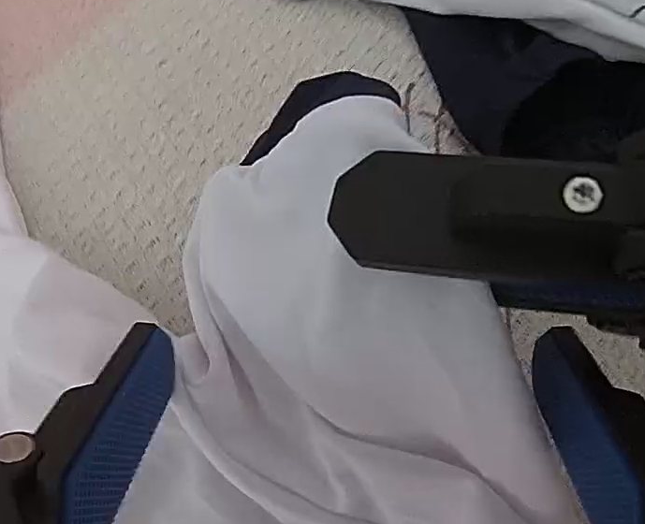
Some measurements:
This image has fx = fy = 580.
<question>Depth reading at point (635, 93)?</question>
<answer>about 0.176 m</answer>
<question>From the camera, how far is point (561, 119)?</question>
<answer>about 0.180 m</answer>
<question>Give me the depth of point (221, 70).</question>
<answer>about 0.210 m</answer>
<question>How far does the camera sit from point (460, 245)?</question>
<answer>about 0.087 m</answer>
